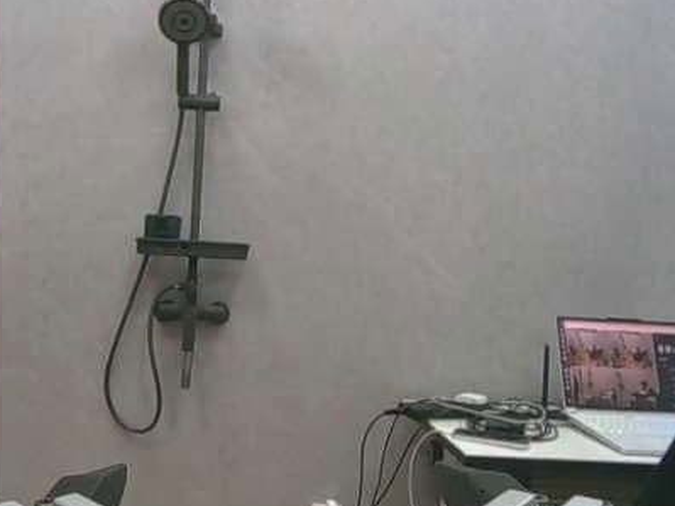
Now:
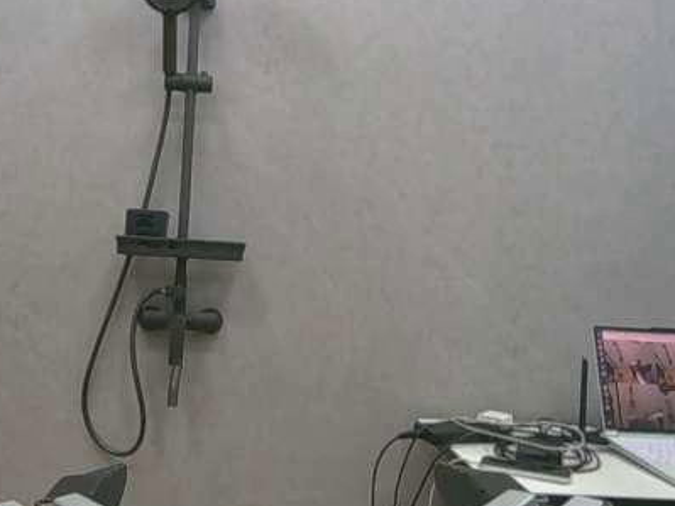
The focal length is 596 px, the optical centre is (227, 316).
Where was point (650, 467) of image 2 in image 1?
[600, 438]
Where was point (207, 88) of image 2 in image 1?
[215, 107]
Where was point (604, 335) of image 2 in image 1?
[566, 325]
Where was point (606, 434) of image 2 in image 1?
[566, 410]
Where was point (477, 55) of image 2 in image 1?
[455, 76]
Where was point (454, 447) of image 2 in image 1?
[432, 421]
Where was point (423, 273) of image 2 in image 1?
[408, 270]
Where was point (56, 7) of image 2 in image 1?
[82, 36]
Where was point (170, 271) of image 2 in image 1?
[182, 269]
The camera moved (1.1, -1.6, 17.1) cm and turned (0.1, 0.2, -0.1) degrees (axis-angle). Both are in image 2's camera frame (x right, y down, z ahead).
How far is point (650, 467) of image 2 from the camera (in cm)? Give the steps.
Match in image 1: (600, 438)
Lens distortion: too large to triangulate
Depth ≈ 106.5 cm
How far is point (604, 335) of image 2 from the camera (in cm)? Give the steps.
Match in image 1: (566, 325)
Lens distortion: small
Without the rotation = (566, 325) rotated by (-0.1, -0.2, 0.1) degrees = (563, 327)
Parallax in x = 563 - 604 = -41 px
Pixels from centre = 563 - 227 = 336 px
Depth = (focal length · move right - pixels from centre · move ahead) / parallax = (596 · 1.1 - 336 · 17.1) / (-41) = (655.6 - 5745.6) / (-41) = -5090 / (-41) = 124.1 cm
